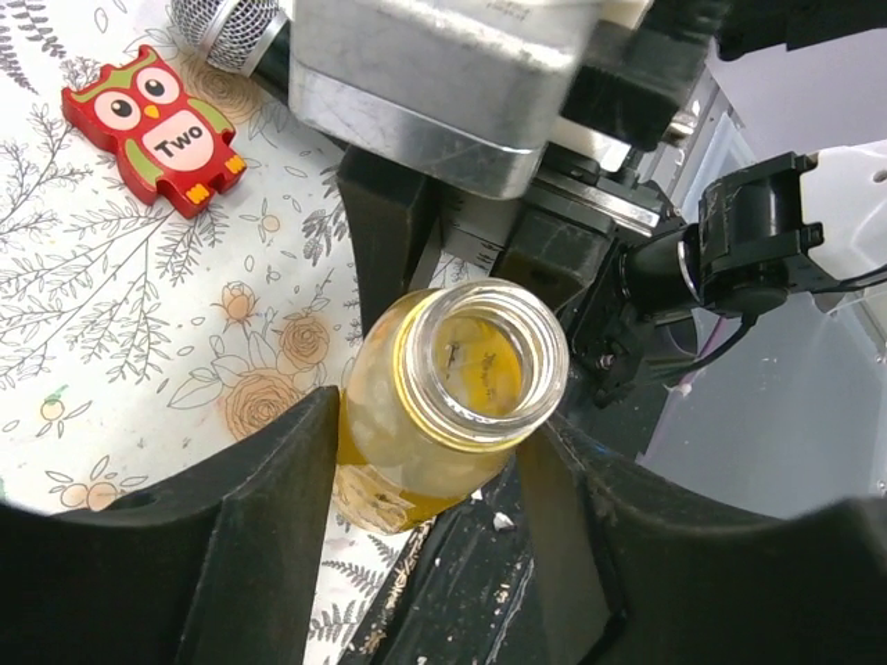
Quick one: is the red owl block at x=168, y=137 leftward of the tool tip?
Yes.

Do we move right or left to line up with the mic at x=241, y=35?
Left.

Current distance from fingertips to the yellow bottle at x=460, y=370?
0.040 m.

Find the distance between the mic at x=241, y=35 and the camera.
0.251 m.

How far forward is the red owl block at x=168, y=137, measured from the fingertips along where the gripper points?
0.146 m.

